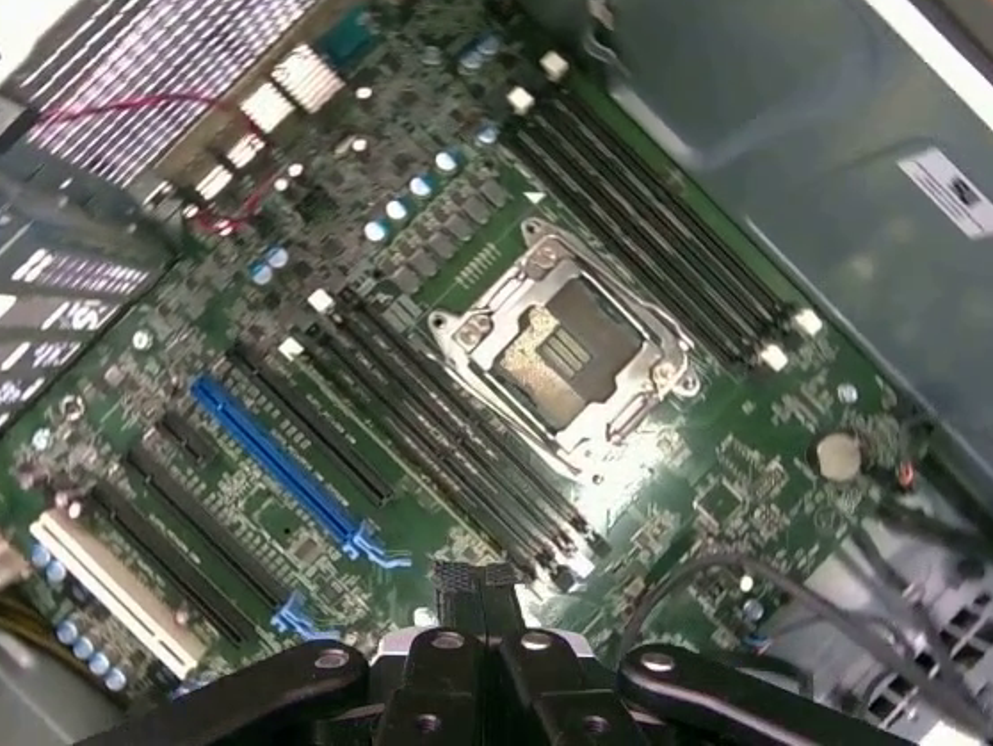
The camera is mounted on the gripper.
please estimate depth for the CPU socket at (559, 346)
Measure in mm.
about 297 mm
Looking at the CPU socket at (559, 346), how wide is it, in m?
about 0.085 m
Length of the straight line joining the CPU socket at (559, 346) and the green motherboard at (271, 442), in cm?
about 12.7 cm
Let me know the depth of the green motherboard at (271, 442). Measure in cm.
about 28.9 cm
